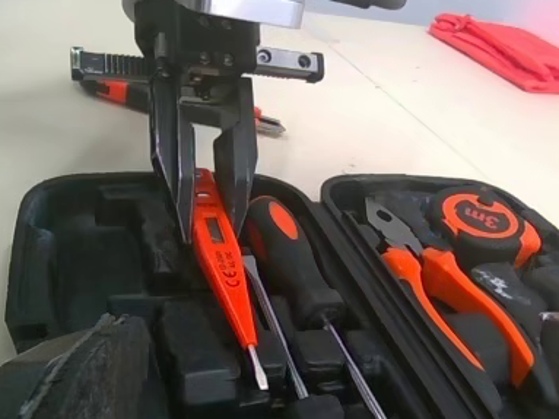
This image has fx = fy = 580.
how far away is the handle seen at [278, 240] from the camera in this shot
(A) 27.5 cm
(B) 17.4 cm
(C) 43.6 cm

A

Ignore everything else; how wide is the handle seen at [278, 240]?
(A) 2.5 cm
(B) 11.7 cm
(C) 1.1 cm
(D) 5.4 cm

A

please estimate depth for the thin screwdriver blade seen at [251, 349]
(A) 22.1 cm
(B) 10.1 cm

A

distance the handle seen at [278, 240] and the thin screwdriver blade seen at [251, 349]
(A) 12.7 cm
(B) 7.1 cm
(C) 40.9 cm
(D) 22.8 cm

B

